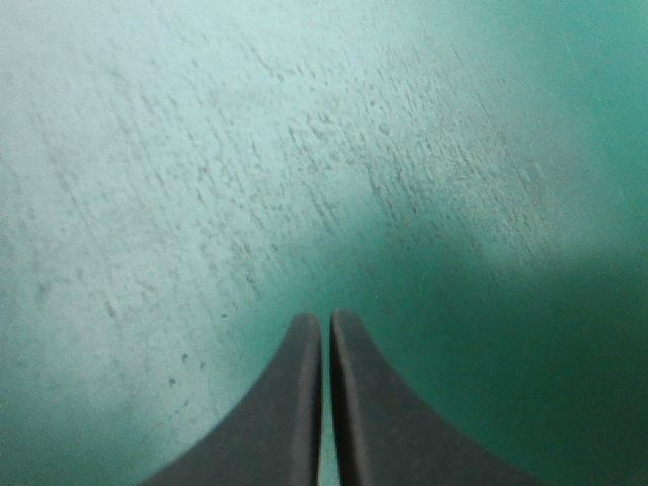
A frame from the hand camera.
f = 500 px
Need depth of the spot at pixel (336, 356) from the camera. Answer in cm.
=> approx. 9.8 cm
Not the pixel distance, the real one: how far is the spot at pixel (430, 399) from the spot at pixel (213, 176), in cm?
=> approx. 19.6 cm
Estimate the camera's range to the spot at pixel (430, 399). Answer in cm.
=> approx. 31.8 cm
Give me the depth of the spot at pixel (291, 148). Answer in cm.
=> approx. 34.4 cm
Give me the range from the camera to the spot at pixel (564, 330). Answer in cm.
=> approx. 36.2 cm
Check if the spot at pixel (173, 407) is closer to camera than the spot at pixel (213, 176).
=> yes
